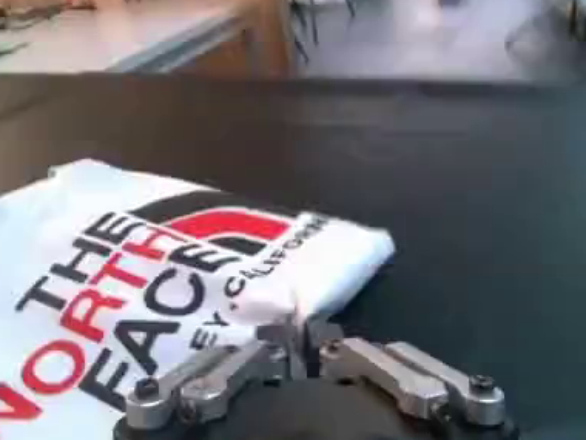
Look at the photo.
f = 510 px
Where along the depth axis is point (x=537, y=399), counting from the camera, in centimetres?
21.2 cm

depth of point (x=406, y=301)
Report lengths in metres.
0.270 m

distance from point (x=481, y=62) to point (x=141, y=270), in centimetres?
294.0 cm

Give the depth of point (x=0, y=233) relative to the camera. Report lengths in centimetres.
34.1 cm

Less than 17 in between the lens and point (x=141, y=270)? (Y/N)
Y

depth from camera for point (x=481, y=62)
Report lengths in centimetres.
282.8 cm

